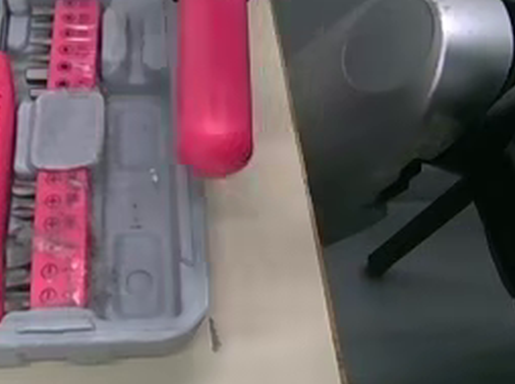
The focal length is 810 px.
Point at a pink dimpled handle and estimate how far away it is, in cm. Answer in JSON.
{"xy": [214, 70], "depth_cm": 20.8}
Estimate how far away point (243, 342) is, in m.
0.229
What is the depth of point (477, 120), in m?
0.373
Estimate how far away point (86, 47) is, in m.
0.280
